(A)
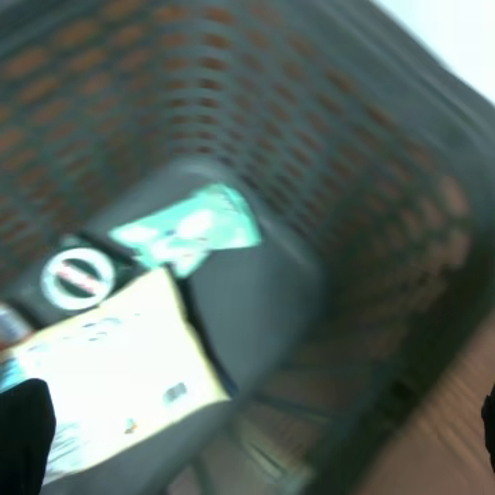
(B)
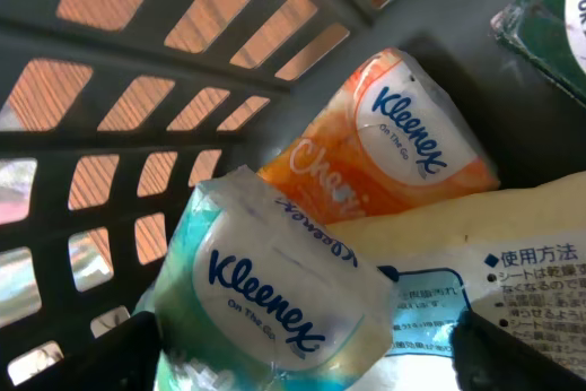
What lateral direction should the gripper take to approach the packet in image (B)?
Right
